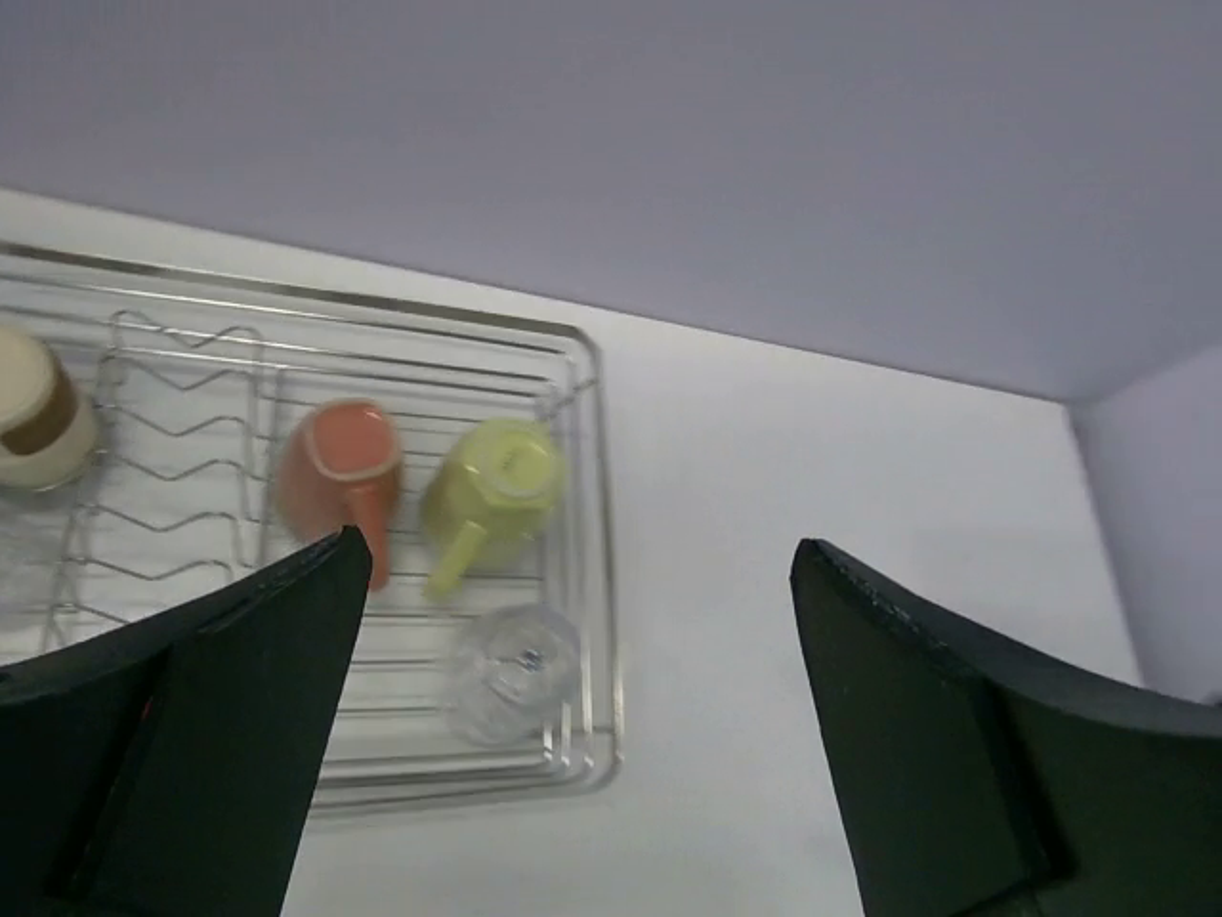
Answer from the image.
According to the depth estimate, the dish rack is 53.4 cm from the camera.
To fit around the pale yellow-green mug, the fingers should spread 7.2 cm.
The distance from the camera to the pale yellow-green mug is 43.9 cm.
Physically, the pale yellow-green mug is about 12.7 cm in length.
